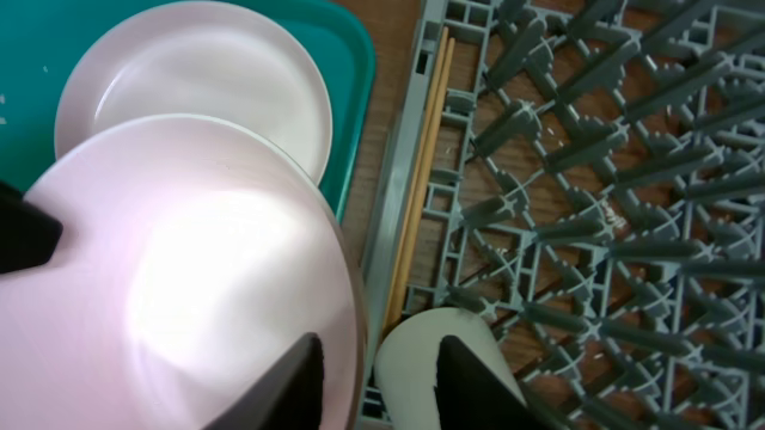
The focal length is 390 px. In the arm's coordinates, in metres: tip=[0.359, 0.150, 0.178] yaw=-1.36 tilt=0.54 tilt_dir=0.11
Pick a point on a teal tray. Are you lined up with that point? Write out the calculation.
Teal tray: at (51, 29)
Where the gripper would land: (368, 309)
Error right in the image ≈ -0.236 m
Error up in the image ≈ 0.193 m
Image right, in the arm's axes = (cos(yaw), sin(yaw)) = (cos(-1.36), sin(-1.36)) = (0.209, -0.978)
Image up, in the arm's axes = (-sin(yaw), cos(yaw)) = (0.978, 0.209)
Move = error right × image right + error up × image up = -0.236 × (0.209, -0.978) + 0.193 × (0.978, 0.209) = (0.139, 0.271) m
Target = tip + move = (0.359, 0.150) + (0.139, 0.271) = (0.498, 0.421) m
Distance to move = √(0.139² + 0.271²) = 0.305 m
Lined up (within 0.02 m)? 0.305 ≥ 0.02, so no
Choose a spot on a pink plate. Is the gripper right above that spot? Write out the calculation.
Pink plate: at (200, 269)
Where the gripper would land: (368, 309)
Error right in the image ≈ -0.064 m
Error up in the image ≈ 0.019 m
Image right, in the arm's axes = (cos(yaw), sin(yaw)) = (cos(-1.36), sin(-1.36)) = (0.209, -0.978)
Image up, in the arm's axes = (-sin(yaw), cos(yaw)) = (0.978, 0.209)
Move = error right × image right + error up × image up = -0.064 × (0.209, -0.978) + 0.019 × (0.978, 0.209) = (0.005, 0.067) m
Target = tip + move = (0.359, 0.150) + (0.005, 0.067) = (0.364, 0.217) m
Distance to move = √(0.005² + 0.067²) = 0.067 m
Lined up (within 0.02 m)? 0.067 ≥ 0.02, so no
